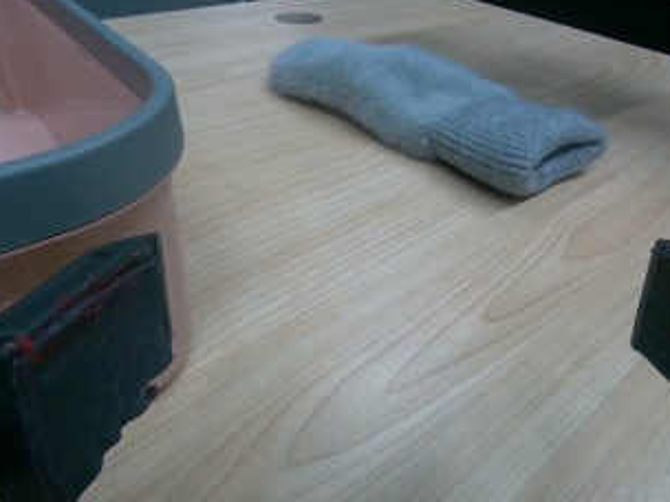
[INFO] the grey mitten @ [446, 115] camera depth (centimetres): 26.7
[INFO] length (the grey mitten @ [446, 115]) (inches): 8.1
